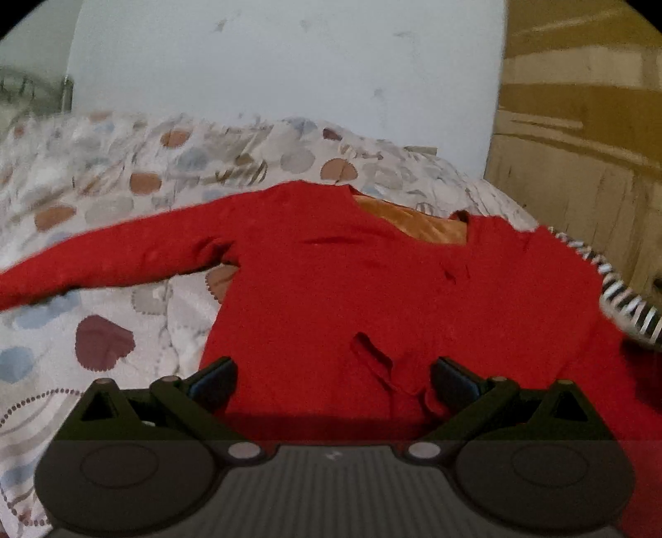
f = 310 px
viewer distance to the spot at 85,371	13 cm
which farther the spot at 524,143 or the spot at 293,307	The spot at 524,143
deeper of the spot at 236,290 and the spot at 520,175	The spot at 520,175
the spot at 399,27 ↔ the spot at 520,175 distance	87 cm
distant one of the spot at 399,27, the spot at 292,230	The spot at 399,27
